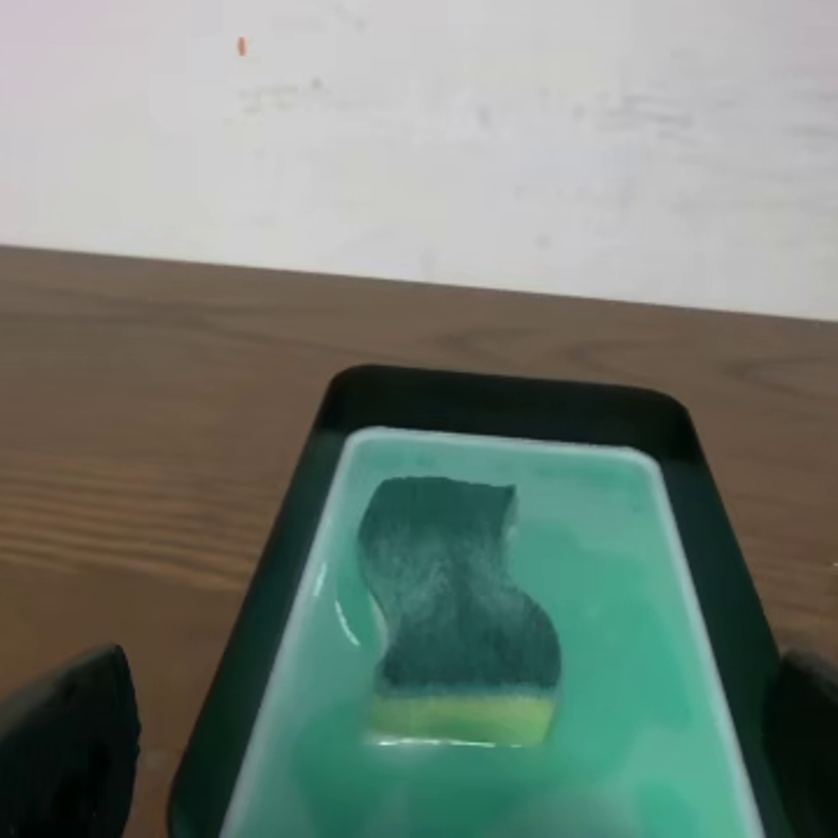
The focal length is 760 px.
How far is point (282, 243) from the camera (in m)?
0.600
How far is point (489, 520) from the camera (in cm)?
36.3
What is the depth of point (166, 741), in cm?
25.9
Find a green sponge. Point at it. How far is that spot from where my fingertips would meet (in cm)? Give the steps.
Where the fingertips would meet: pixel (445, 687), depth: about 9.5 cm
Green sponge: pixel (471, 666), depth: about 29.0 cm
Ahead = object depth - fingertip depth = 29.0 - 9.5 = 19.5 cm
Right of the fingertips: about 0.8 cm
Down from the fingertips: about 6.1 cm
Total distance = sqrt(ahead^2 + right^2 + down^2) = sqrt(19.5^2 + 0.8^2 + 6.1^2) = 20.4 cm
